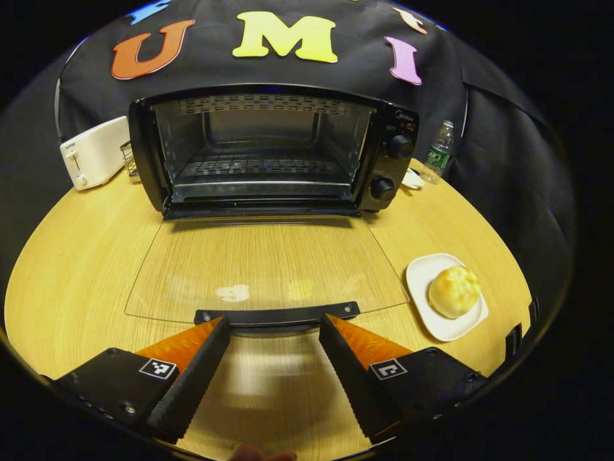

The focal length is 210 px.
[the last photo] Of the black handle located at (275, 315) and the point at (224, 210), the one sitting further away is the point at (224, 210).
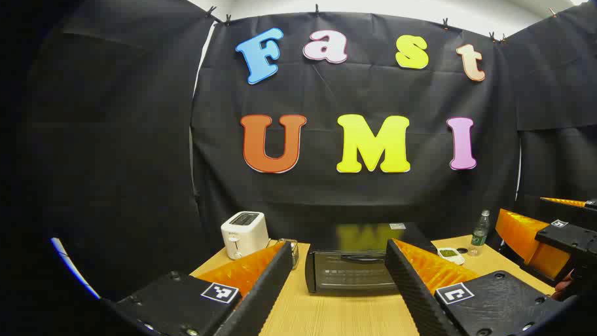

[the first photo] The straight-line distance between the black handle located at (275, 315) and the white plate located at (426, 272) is 20.1 cm.
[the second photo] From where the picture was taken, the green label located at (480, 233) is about 47.0 cm away.
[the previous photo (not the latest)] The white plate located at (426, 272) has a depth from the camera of 23.1 cm.
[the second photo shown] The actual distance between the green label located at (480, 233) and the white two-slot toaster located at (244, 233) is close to 77.8 cm.
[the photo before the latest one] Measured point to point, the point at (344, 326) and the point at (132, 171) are 44.5 cm apart.
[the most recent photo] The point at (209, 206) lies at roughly 93.6 cm from the camera.
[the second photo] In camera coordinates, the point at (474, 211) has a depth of 72.7 cm.
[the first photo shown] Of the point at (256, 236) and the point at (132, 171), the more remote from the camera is the point at (132, 171).
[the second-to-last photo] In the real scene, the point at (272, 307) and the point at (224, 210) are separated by 13.7 cm, point to point.
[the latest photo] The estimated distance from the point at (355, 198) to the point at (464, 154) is 56.5 cm.
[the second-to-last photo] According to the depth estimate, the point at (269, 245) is 22.9 cm from the camera.
